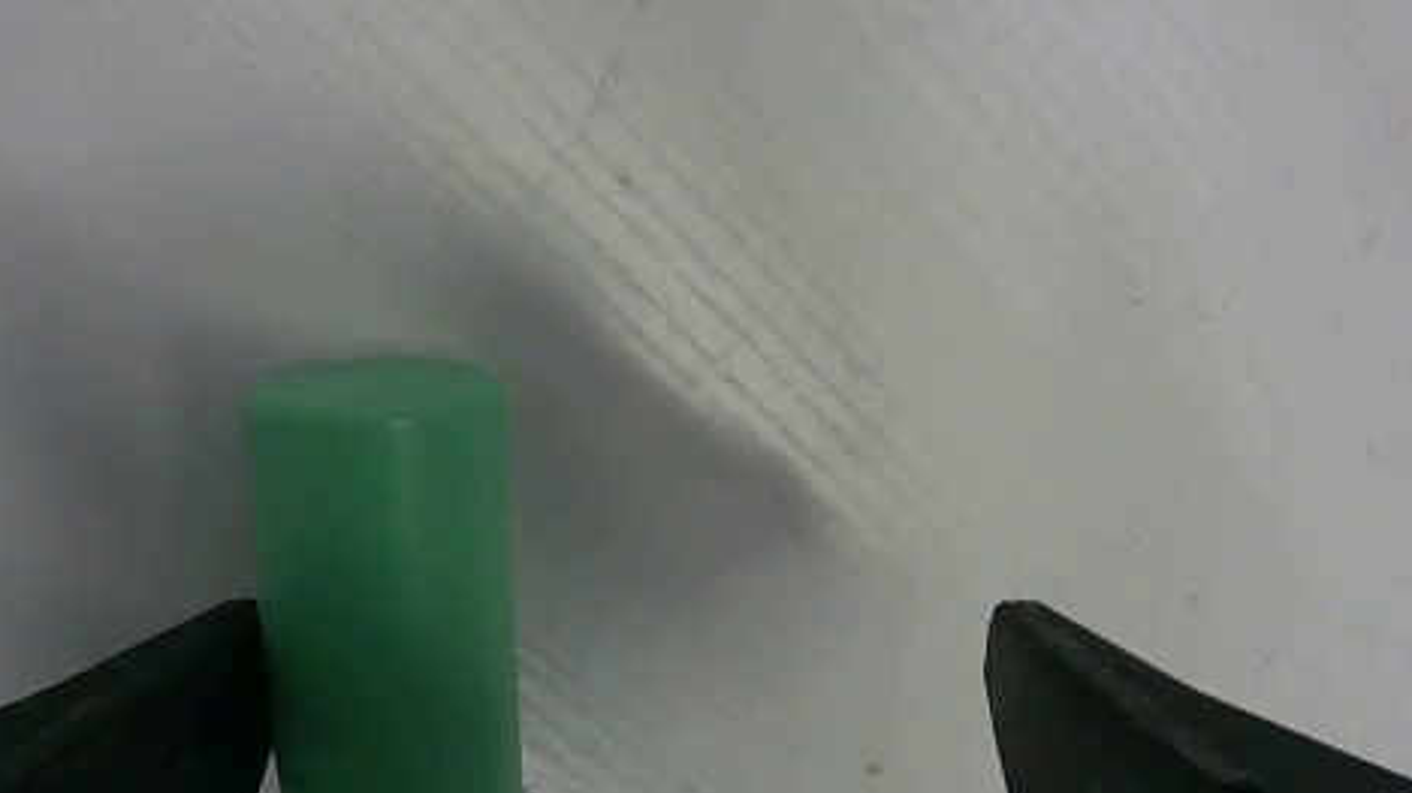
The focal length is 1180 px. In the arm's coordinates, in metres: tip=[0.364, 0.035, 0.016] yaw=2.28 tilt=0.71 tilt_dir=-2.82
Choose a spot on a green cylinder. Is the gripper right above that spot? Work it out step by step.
Green cylinder: pixel (381, 508)
Spot straight below the gripper: (590, 645)
Offset right in the picture ≈ -0.028 m
Offset up in the picture ≈ 0.027 m
Picture right, in the arm's axes = (cos(yaw), sin(yaw)) = (cos(2.28), sin(2.28)) = (-0.651, 0.759)
Picture up, in the arm's axes = (-sin(yaw), cos(yaw)) = (-0.759, -0.651)
Move = offset right * picture right + offset up * picture up = -0.028 * (-0.651, 0.759) + 0.027 * (-0.759, -0.651) = (-0.002, -0.039) m
Goal = tip + move = (0.364, 0.035) + (-0.002, -0.039) = (0.362, -0.004) m
Length of the move = sqrt((-0.002)^2 + (-0.039)^2) = 0.039 m
Lined up (within 0.02 m)? 0.039 >= 0.02, so no
